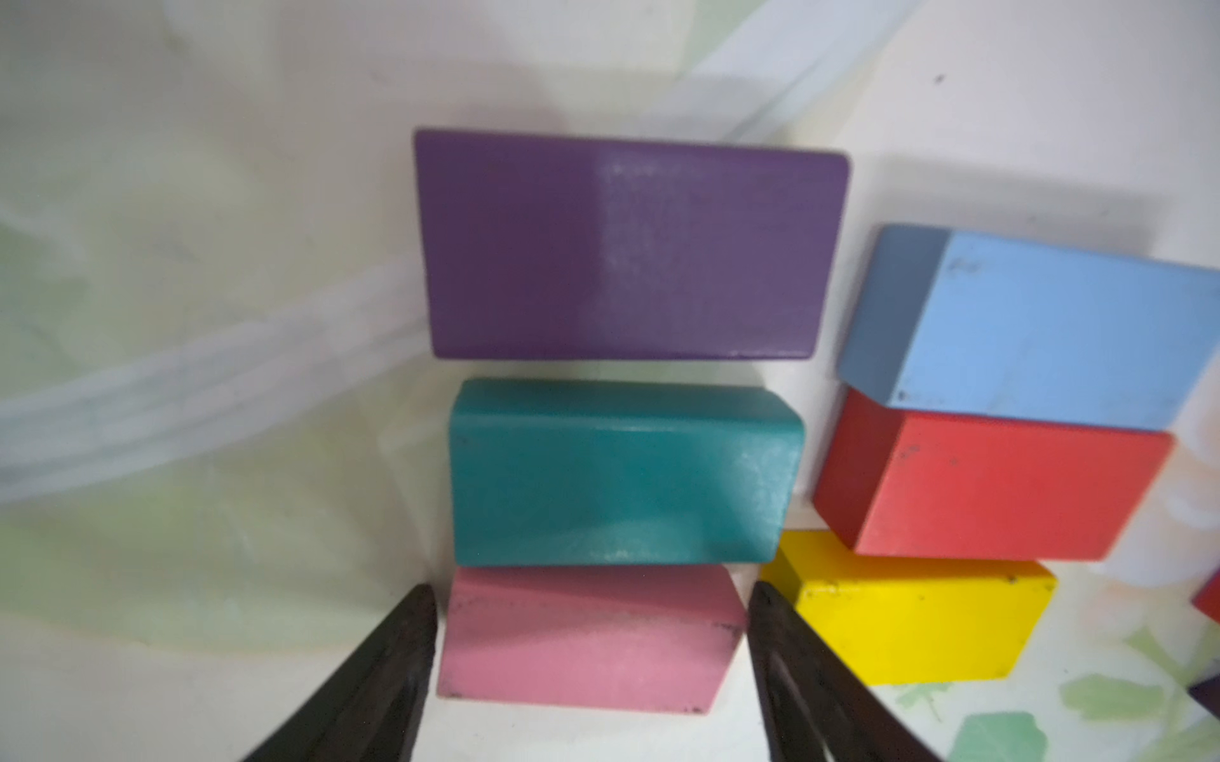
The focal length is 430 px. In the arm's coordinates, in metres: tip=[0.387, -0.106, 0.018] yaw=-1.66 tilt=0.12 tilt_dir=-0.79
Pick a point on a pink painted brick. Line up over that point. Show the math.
Pink painted brick: at (580, 650)
Where the gripper would land: (597, 610)
Gap right in the image ≈ -0.004 m
Gap up in the image ≈ 0.002 m
Image right, in the arm's axes = (cos(yaw), sin(yaw)) = (cos(-1.66), sin(-1.66)) = (-0.089, -0.996)
Image up, in the arm's axes = (-sin(yaw), cos(yaw)) = (0.996, -0.089)
Move = gap right × image right + gap up × image up = -0.004 × (-0.089, -0.996) + 0.002 × (0.996, -0.089) = (0.002, 0.004) m
Goal = tip + move = (0.387, -0.106) + (0.002, 0.004) = (0.389, -0.102) m
Distance to move = √(0.002² + 0.004²) = 0.004 m
Lined up already (within 0.02 m)? 0.004 < 0.02, so yes
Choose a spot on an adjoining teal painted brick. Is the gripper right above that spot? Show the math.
Adjoining teal painted brick: at (619, 475)
Where the gripper would land: (597, 610)
Gap right in the image ≈ 0.003 m
Gap up in the image ≈ 0.038 m
Image right, in the arm's axes = (cos(yaw), sin(yaw)) = (cos(-1.66), sin(-1.66)) = (-0.089, -0.996)
Image up, in the arm's axes = (-sin(yaw), cos(yaw)) = (0.996, -0.089)
Move = gap right × image right + gap up × image up = 0.003 × (-0.089, -0.996) + 0.038 × (0.996, -0.089) = (0.038, -0.006) m
Goal = tip + move = (0.387, -0.106) + (0.038, -0.006) = (0.425, -0.112) m
Distance to move = √(0.038² + (-0.006)²) = 0.038 m
Lined up (within 0.02 m)? 0.038 ≥ 0.02, so no
